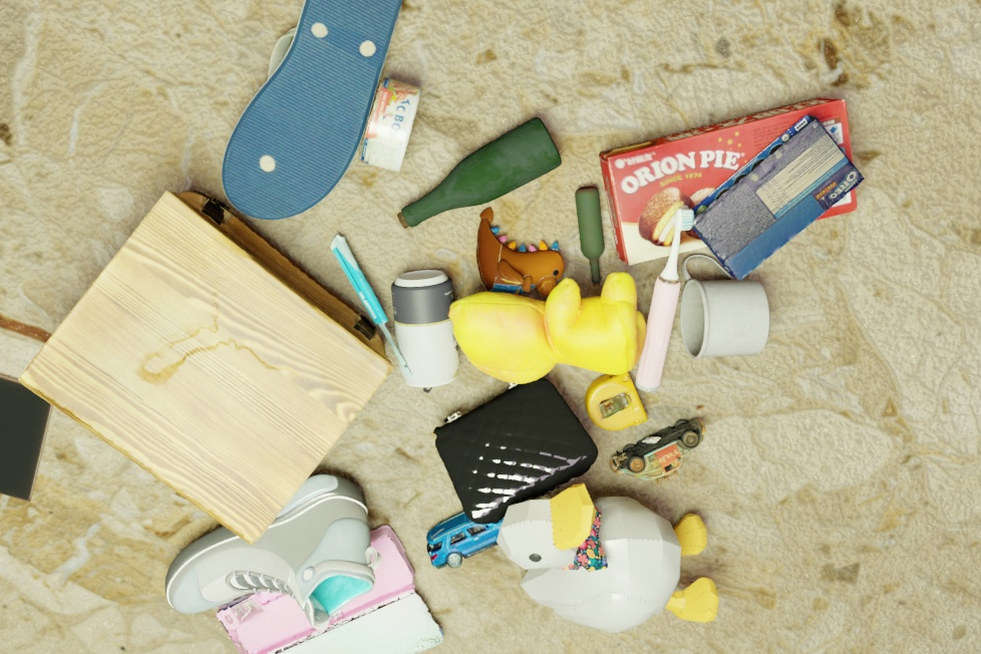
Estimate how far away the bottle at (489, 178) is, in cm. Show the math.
Edges: (399, 219), (552, 139)
True size ≈ 17.6 cm
Apparent size = √((552 - 399)² + (219 - 139)²) = 173 px
Focal length ≈ 920 px
Distance = focal length · true size / apparent size = 920 · 17.6 / 173 = 93.6 cm
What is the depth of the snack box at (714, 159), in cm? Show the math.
Edges: (610, 209), (851, 147)
True size ≈ 25.1 cm
Apparent size = √((851 - 610)² + (209 - 147)²) = 249 px
Distance = focal length · true size / apparent size = 920 · 25.1 / 249 = 92.7 cm
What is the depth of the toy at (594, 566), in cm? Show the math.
Edges: (497, 535), (717, 594)
True size ≈ 24.3 cm
Apparent size = √((717 - 497)² + (594 - 535)²) = 228 px
Distance = focal length · true size / apparent size = 920 · 24.3 / 228 = 98.1 cm
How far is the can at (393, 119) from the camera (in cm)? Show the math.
Edges: (401, 82), (378, 168)
True size ≈ 8.8 cm
Apparent size = √((401 - 378)² + (168 - 82)²) = 89 px
Distance = focal length · true size / apparent size = 920 · 8.8 / 89 = 91.0 cm
